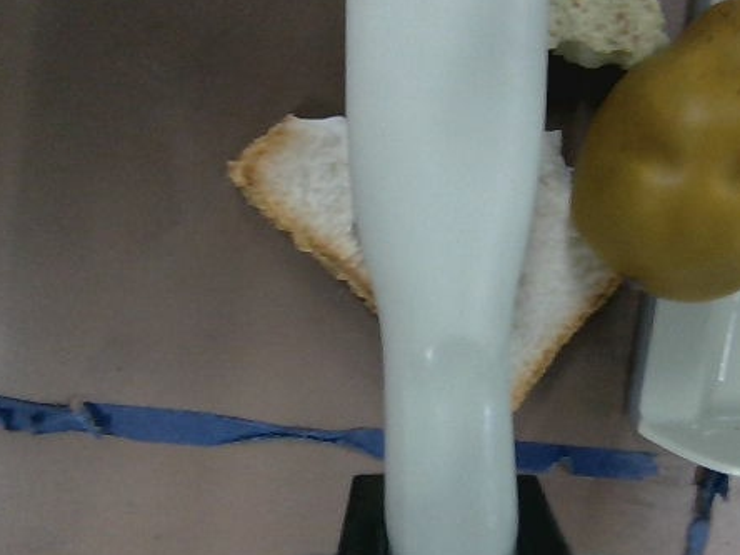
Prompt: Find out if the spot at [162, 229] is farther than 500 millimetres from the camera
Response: no

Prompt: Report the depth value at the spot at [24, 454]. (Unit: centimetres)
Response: 21.2 centimetres

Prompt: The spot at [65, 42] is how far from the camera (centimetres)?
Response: 19.6 centimetres

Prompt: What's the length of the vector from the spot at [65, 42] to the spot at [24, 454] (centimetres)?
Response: 10.9 centimetres

